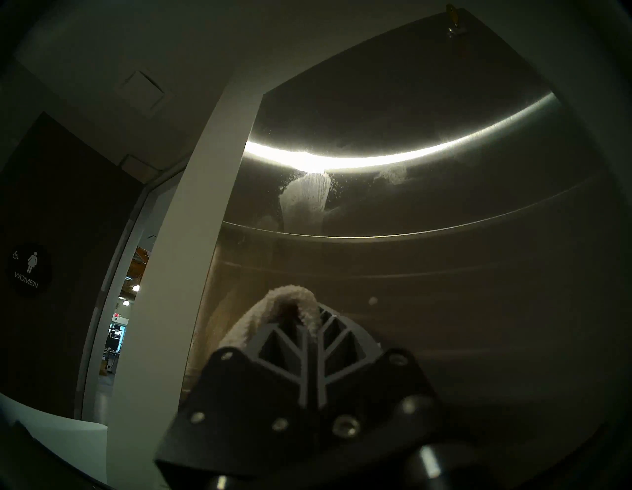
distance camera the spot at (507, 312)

~0.094 m

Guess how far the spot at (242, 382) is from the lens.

~0.056 m

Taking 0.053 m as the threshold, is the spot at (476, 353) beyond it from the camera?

Yes

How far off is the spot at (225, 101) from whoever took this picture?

~0.640 m

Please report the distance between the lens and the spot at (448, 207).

~0.130 m

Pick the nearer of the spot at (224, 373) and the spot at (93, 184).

The spot at (224, 373)

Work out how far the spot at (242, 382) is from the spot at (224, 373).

~0.006 m

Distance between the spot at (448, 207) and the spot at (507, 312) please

~0.062 m

